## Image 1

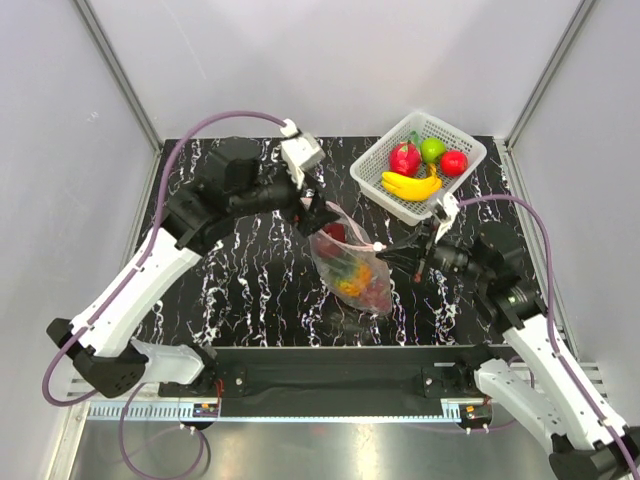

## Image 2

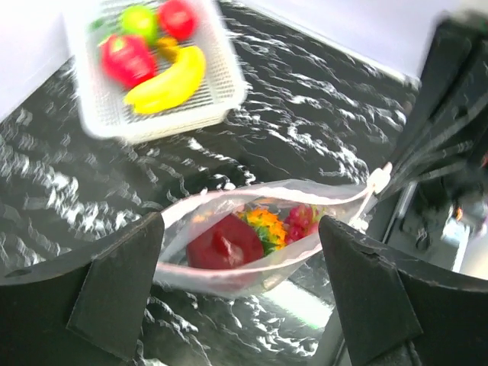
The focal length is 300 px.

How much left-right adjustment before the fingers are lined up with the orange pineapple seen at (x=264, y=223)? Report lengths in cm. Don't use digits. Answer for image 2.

Right three centimetres.

